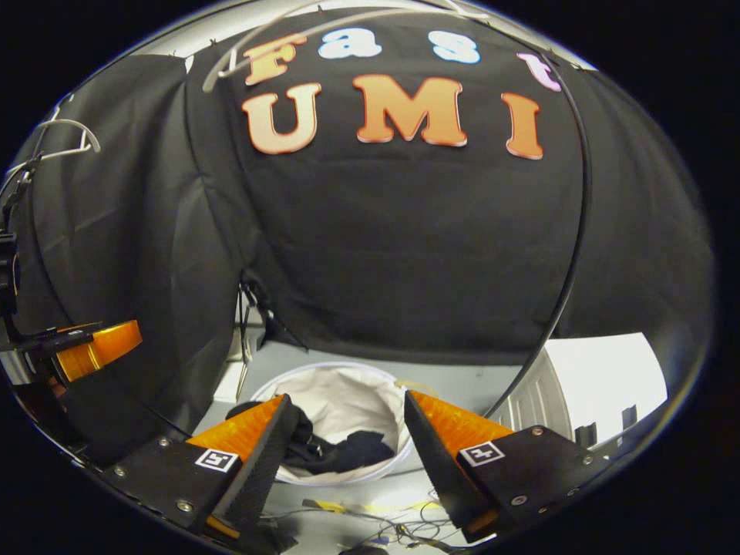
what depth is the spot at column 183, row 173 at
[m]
~0.705 meters
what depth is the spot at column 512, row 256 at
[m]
~0.860 meters
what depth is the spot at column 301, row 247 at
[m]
~0.987 meters
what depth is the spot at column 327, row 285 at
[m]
~1.063 meters
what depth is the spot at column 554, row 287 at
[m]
~0.902 meters
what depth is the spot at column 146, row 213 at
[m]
~0.617 meters
